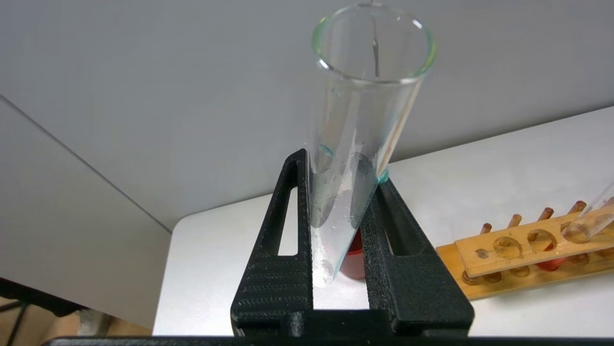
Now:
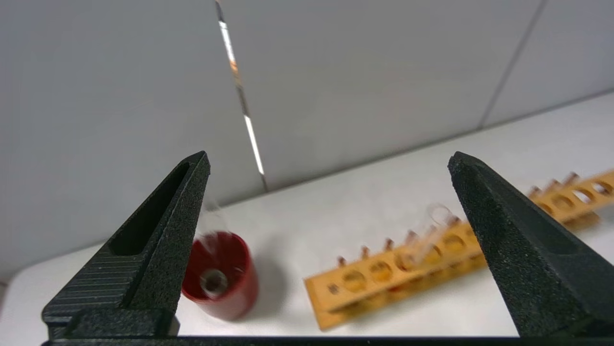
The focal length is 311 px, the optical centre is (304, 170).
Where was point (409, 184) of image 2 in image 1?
[565, 154]
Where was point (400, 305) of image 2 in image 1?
[557, 286]
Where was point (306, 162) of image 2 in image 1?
[436, 130]
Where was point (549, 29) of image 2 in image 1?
out of view
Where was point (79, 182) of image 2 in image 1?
[229, 143]
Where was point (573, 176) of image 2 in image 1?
out of view
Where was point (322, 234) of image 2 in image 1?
[454, 204]
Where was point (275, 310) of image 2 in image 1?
hidden
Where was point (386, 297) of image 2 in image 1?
[538, 275]
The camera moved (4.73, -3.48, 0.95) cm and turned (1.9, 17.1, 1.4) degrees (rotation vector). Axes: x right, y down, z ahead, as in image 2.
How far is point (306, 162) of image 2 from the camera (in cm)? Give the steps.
In image 1: (436, 130)
Lens distortion: small
With the camera's turn undone = (436, 130) rotated by (-1.9, -17.1, -1.4) degrees = (335, 141)
Parallax in x = 335 - 306 = 29 px
Pixels from centre = 335 - 304 = 31 px
Depth = (focal length * move right - pixels from centre * move ahead) / parallax = (311 * 4.73 - 31 * 0.95) / 29 = (1471.03 - 29.45) / 29 = 1441.58 / 29 = 49.7 cm
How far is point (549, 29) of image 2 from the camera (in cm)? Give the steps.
In image 1: out of view, so can't triangulate
Depth ≈ 43.2 cm
